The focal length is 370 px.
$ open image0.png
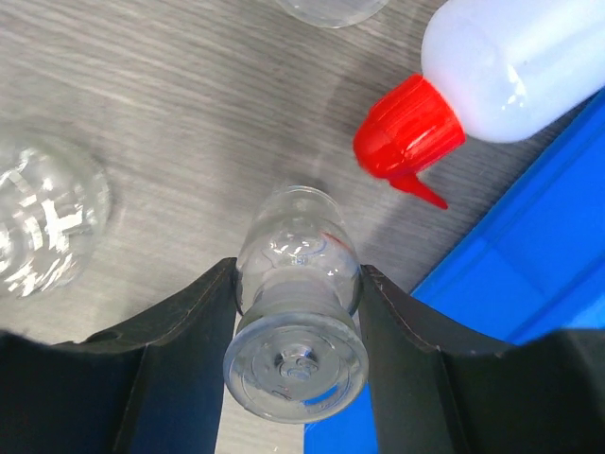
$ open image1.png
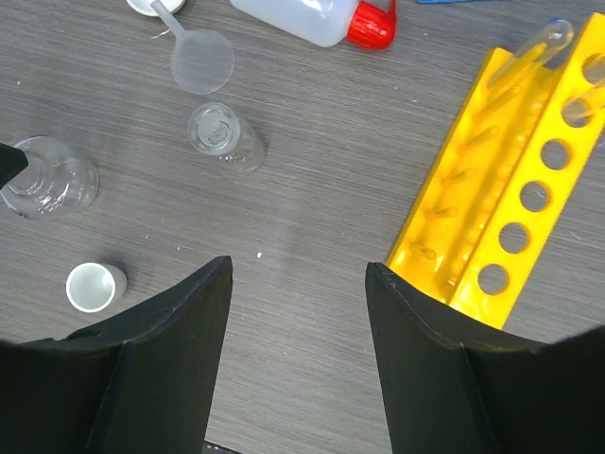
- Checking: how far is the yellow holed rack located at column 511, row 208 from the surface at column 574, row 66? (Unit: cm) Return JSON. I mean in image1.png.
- {"result_cm": 10.5}
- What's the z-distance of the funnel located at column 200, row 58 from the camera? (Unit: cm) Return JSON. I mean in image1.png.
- {"result_cm": 36.2}
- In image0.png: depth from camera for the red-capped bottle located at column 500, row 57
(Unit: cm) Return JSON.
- {"result_cm": 11.9}
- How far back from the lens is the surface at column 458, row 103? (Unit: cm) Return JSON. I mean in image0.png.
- {"result_cm": 13.0}
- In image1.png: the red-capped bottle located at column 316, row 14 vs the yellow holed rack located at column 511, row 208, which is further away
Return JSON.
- {"result": "red-capped bottle"}
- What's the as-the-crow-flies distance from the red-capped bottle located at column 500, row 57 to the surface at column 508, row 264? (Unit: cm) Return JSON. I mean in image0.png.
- {"result_cm": 7.6}
